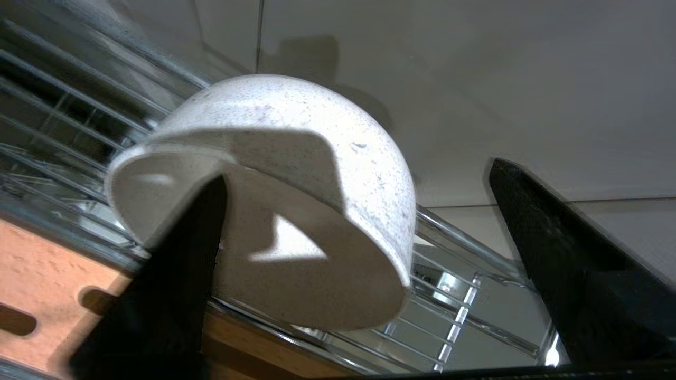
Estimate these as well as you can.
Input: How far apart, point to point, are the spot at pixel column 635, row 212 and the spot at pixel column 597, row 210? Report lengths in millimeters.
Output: 25 millimeters
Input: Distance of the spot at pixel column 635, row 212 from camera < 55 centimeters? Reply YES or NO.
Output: YES
